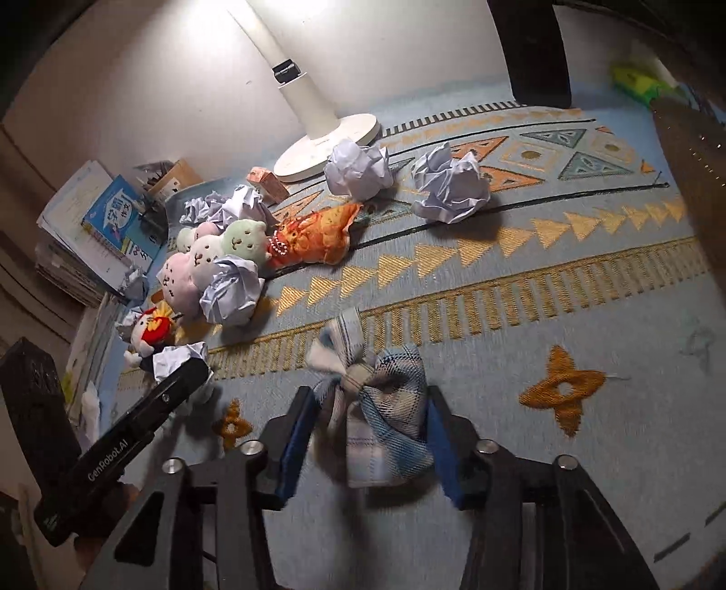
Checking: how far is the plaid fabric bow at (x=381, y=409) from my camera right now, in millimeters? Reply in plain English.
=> Seen from the camera, the plaid fabric bow at (x=381, y=409) lies at a depth of 104 mm.
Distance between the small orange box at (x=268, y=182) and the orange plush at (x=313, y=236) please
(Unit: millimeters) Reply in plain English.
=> The distance separating the small orange box at (x=268, y=182) and the orange plush at (x=313, y=236) is roughly 143 mm.
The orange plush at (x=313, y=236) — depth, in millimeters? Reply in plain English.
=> The depth at the orange plush at (x=313, y=236) is 190 mm.
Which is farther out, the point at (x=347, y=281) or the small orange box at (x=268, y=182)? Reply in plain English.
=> Seen from the camera, of the point at (x=347, y=281) and the small orange box at (x=268, y=182) the further one is the small orange box at (x=268, y=182).
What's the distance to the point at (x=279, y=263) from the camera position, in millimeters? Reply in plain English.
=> The point at (x=279, y=263) lies at roughly 217 mm from the camera.
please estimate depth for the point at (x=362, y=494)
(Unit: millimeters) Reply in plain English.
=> The range from the camera to the point at (x=362, y=494) is 114 mm.
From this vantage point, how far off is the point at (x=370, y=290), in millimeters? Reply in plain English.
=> Seen from the camera, the point at (x=370, y=290) lies at a depth of 172 mm.
